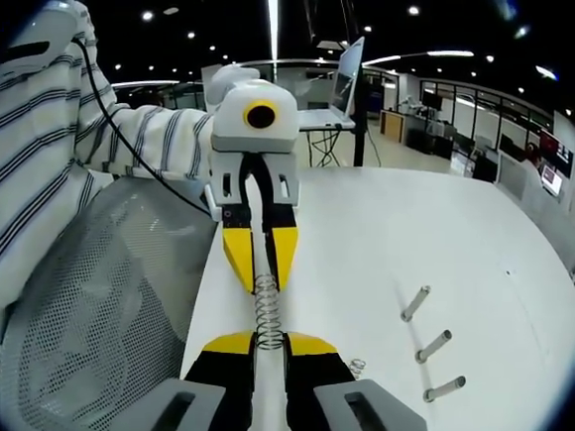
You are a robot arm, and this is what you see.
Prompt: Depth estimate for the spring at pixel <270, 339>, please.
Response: around 12 centimeters

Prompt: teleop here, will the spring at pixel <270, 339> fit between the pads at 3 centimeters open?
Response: yes

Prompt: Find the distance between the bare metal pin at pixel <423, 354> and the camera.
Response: around 15 centimeters

